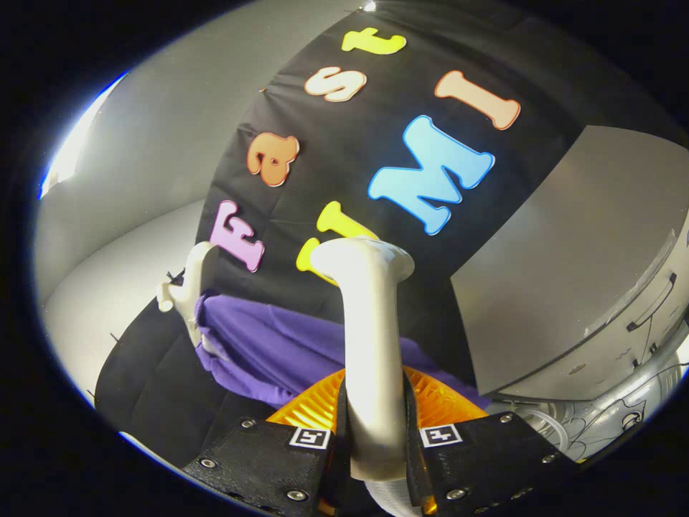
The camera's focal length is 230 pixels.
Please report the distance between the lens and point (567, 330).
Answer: 165 millimeters or so.
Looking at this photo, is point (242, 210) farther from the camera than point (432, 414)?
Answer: Yes.
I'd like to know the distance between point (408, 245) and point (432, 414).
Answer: Just about 743 millimeters.
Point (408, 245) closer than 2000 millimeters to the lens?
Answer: Yes.
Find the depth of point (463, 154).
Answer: 605 millimeters or so.
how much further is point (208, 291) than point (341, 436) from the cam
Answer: About 293 millimeters.
